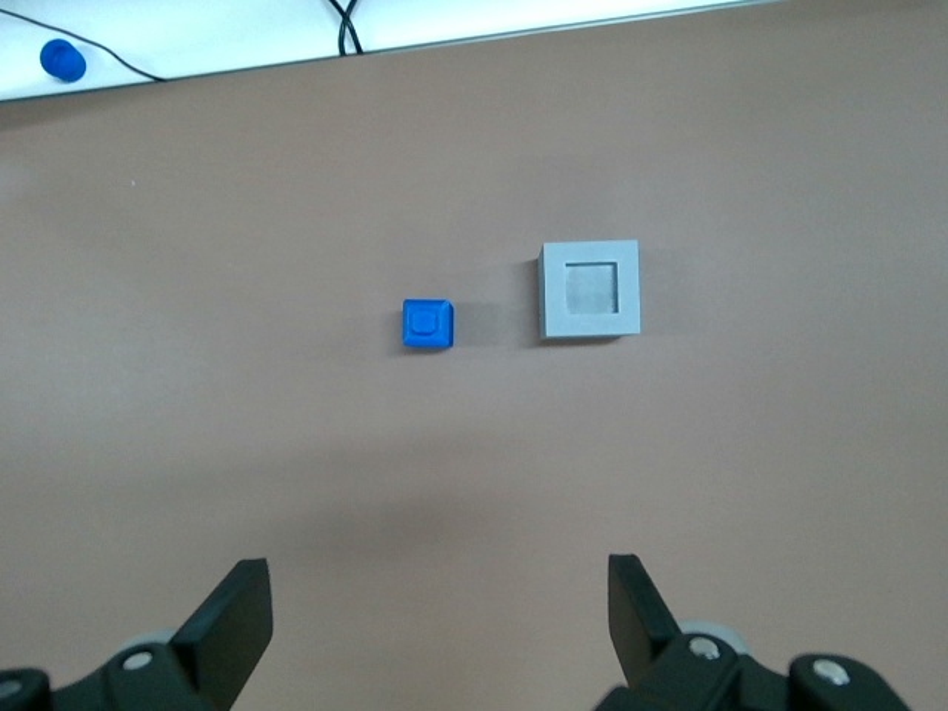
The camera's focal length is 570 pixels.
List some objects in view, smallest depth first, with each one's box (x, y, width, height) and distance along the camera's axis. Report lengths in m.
- blue cube: [403, 299, 50, 49]; 0.556 m
- light blue square box: [538, 240, 103, 99]; 0.556 m
- blue round object: [40, 39, 46, 44]; 0.630 m

